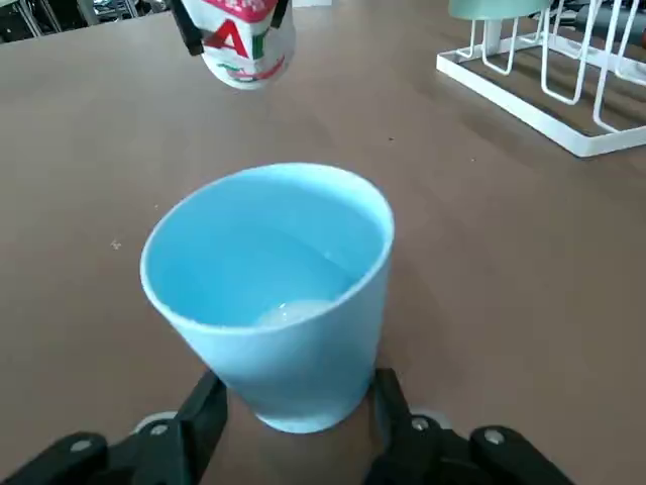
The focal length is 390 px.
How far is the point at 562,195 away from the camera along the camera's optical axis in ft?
0.795

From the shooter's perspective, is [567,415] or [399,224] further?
[399,224]

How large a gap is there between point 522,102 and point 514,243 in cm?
15.8

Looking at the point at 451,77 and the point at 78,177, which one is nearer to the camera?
the point at 78,177

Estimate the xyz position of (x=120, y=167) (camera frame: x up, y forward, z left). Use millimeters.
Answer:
(69, 348, 182)

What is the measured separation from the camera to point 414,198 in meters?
0.259

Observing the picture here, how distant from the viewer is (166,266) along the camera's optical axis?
0.122 meters

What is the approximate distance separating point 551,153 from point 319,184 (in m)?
0.219

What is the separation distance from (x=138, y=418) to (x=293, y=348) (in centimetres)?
11.0

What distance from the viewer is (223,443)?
154 mm

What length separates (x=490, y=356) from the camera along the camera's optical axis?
0.168 meters

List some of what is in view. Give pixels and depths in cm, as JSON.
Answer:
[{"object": "blue ceramic cup", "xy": [270, 289], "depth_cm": 17.2}]

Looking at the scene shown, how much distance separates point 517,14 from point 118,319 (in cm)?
33.2

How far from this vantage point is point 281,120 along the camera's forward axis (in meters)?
0.381

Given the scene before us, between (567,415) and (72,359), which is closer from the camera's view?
(567,415)

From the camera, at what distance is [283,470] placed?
0.144 meters

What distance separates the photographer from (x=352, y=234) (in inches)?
5.76

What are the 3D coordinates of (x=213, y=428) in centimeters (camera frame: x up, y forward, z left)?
(-6.2, 13.1, 3.7)
